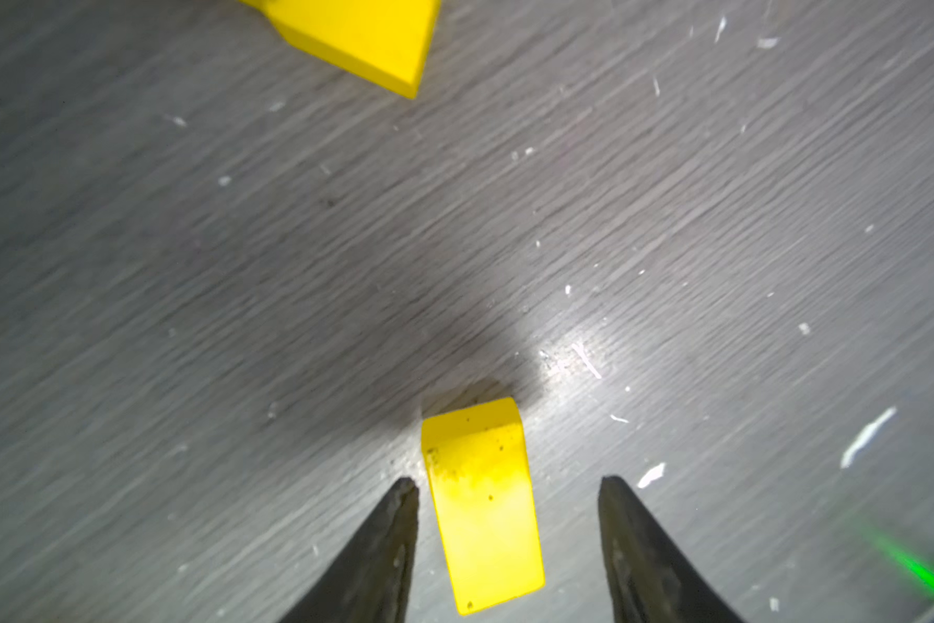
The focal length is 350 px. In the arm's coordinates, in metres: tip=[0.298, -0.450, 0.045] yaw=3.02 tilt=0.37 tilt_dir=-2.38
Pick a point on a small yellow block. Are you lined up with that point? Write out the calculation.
Small yellow block: pixel (483, 505)
Spot straight below the gripper: (496, 479)
Error right in the image ≈ -0.003 m
Error up in the image ≈ -0.007 m
Image right, in the arm's axes = (cos(yaw), sin(yaw)) = (cos(3.02), sin(3.02)) = (-0.993, 0.121)
Image up, in the arm's axes = (-sin(yaw), cos(yaw)) = (-0.121, -0.993)
Move = error right × image right + error up × image up = -0.003 × (-0.993, 0.121) + (-0.007) × (-0.121, -0.993) = (0.004, 0.007) m
Goal = tip + move = (0.298, -0.450) + (0.004, 0.007) = (0.302, -0.443) m
Distance to move = √(0.004² + 0.007²) = 0.008 m
Lined up (within 0.02 m)? 0.008 < 0.02, so yes
